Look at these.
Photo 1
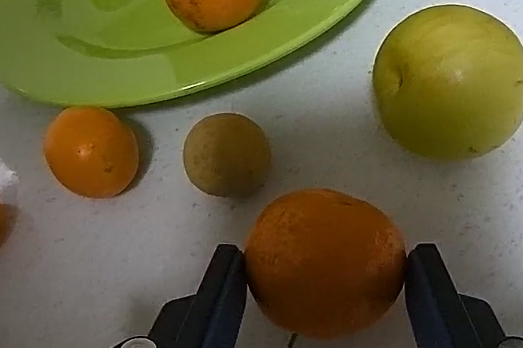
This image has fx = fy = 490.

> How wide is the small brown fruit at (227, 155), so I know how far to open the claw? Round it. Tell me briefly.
3 cm or so.
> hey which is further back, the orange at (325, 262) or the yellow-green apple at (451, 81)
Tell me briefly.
The yellow-green apple is farther.
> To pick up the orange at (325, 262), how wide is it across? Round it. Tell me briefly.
Around 4 cm, I'd say.
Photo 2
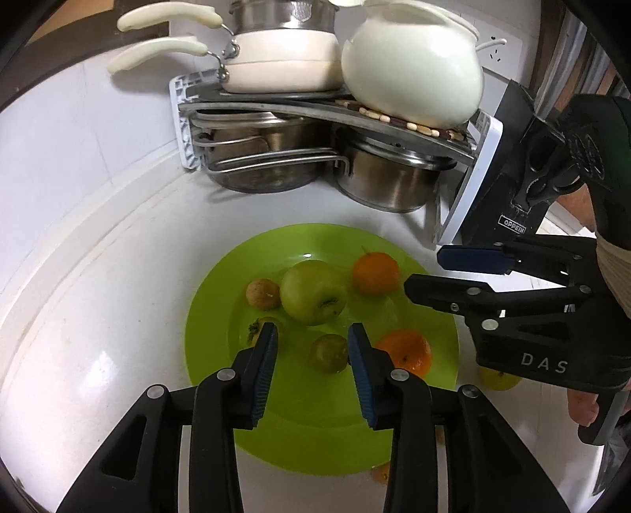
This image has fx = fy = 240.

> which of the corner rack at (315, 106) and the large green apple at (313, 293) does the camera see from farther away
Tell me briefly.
The corner rack.
